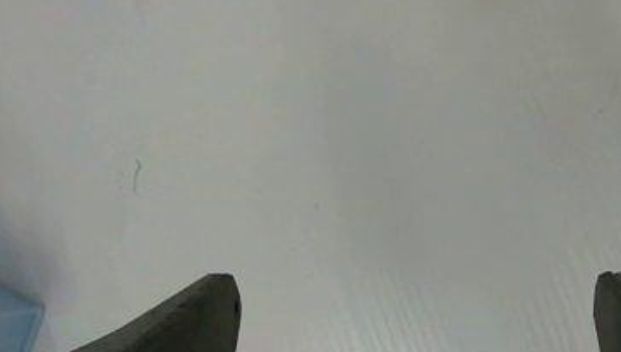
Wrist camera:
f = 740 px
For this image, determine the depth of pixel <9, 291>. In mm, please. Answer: 434
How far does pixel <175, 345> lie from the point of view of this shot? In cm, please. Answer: 11
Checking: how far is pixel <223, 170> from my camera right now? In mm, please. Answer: 383
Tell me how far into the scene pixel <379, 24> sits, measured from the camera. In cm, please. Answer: 35
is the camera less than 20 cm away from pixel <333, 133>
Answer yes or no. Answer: No
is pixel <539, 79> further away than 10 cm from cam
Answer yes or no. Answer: Yes
